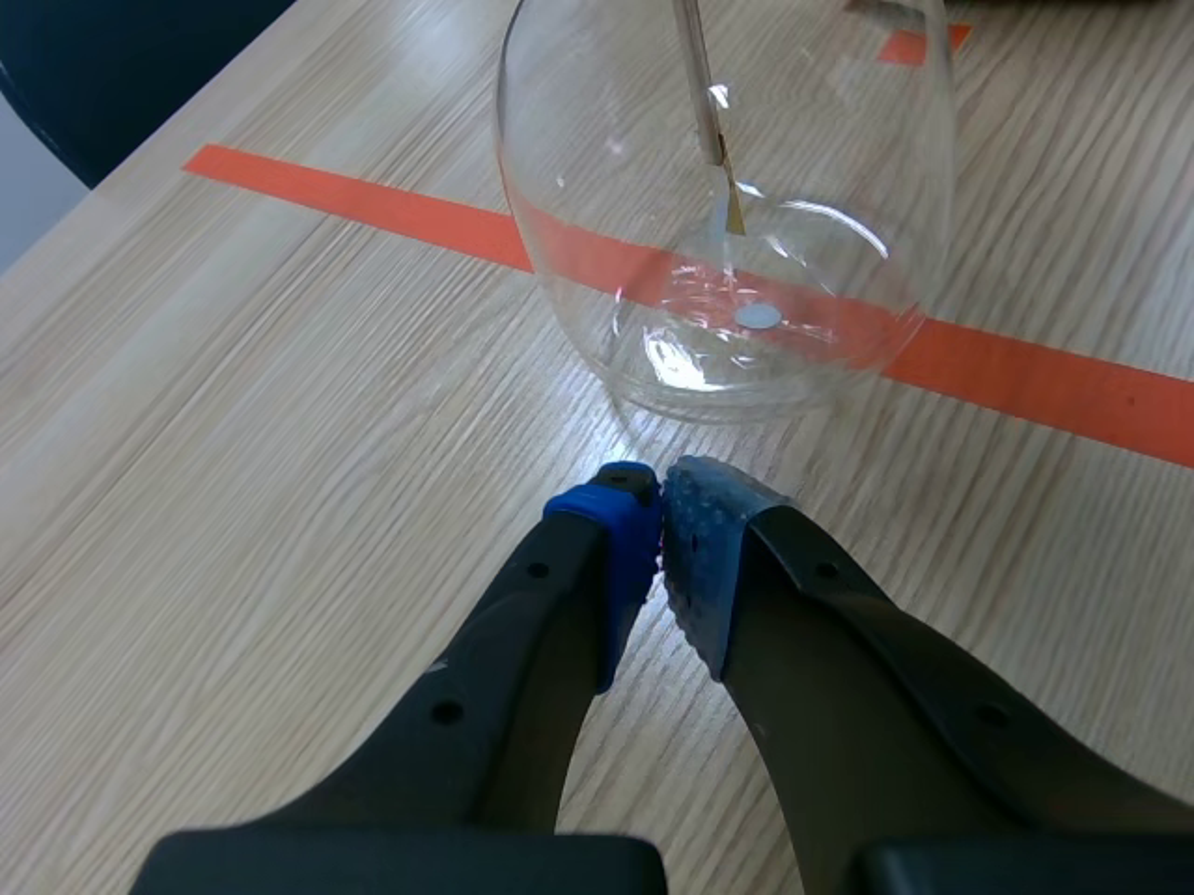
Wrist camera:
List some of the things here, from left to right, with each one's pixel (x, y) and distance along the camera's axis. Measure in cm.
- black chair: [92, 81], 42.0 cm
- clear glass cup: [666, 142], 24.5 cm
- orange tape strip: [909, 47], 23.1 cm
- orange tape strip: [1127, 407], 15.1 cm

